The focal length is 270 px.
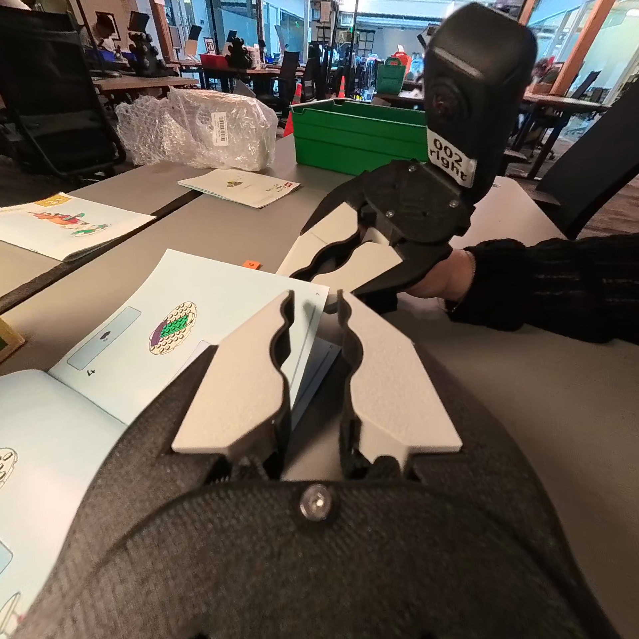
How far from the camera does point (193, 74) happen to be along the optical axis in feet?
16.009

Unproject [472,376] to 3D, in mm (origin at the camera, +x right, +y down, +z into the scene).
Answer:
(123, 46, 215)

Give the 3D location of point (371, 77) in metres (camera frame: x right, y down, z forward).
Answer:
(0.886, -4.146, 4.591)

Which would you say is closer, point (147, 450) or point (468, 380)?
point (147, 450)

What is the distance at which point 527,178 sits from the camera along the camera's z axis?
3.452 m

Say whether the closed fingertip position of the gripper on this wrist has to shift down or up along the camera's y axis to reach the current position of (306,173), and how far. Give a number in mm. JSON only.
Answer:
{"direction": "up", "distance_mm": 290}

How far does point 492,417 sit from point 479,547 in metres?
0.034

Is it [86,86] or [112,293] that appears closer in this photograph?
[112,293]

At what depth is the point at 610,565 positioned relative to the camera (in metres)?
0.136

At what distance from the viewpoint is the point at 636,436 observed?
18.8 centimetres

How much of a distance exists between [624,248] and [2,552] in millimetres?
435

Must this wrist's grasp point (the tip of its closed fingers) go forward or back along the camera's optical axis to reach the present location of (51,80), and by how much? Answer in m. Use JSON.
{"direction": "forward", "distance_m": 1.225}

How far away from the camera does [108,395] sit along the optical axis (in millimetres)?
177

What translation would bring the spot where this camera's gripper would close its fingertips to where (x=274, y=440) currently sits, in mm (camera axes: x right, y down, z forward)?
(-12, 47, -82)

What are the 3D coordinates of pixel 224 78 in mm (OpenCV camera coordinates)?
(-1392, -3520, 3913)

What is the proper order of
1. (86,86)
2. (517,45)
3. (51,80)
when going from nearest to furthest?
(517,45) < (51,80) < (86,86)

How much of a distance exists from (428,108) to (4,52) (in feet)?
6.860

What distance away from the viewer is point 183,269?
0.738 ft

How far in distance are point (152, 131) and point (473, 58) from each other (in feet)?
1.870

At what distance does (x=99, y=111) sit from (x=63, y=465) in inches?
92.29

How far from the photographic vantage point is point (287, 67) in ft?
12.642

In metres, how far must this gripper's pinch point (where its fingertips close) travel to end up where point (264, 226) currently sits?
0.266

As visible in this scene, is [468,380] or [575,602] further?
[468,380]

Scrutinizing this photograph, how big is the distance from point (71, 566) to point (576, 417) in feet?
0.906

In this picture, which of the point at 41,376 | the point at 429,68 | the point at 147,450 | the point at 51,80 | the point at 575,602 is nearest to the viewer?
the point at 575,602

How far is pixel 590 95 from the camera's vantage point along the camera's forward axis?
4.082 m

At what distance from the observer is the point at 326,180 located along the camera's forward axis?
0.539 meters
